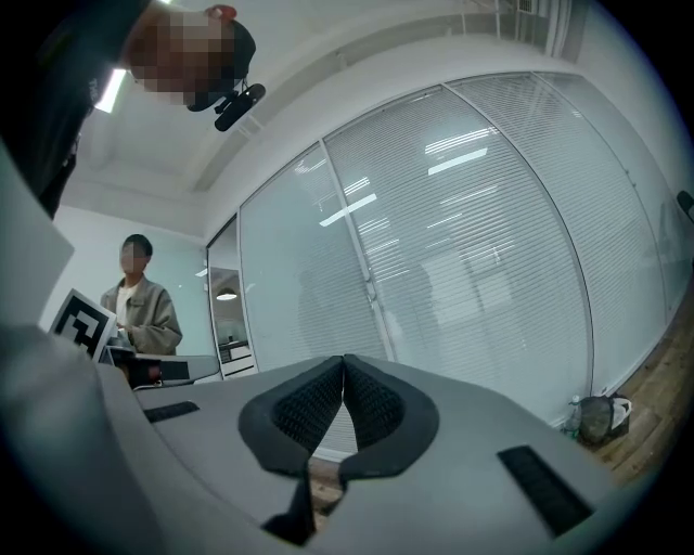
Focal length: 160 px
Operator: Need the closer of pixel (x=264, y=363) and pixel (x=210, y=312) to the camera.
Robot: pixel (x=264, y=363)
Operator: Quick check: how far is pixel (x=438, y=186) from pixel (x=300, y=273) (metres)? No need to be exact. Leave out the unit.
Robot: 0.94
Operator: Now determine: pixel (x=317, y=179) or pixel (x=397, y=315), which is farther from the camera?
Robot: pixel (x=317, y=179)
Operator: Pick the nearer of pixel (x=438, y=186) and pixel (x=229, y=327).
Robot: pixel (x=438, y=186)
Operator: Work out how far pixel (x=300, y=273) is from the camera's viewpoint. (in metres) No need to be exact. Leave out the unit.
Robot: 1.03
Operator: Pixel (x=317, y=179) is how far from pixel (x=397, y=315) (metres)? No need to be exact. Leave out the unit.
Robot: 1.03
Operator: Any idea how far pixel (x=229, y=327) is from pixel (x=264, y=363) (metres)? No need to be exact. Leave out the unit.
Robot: 0.94
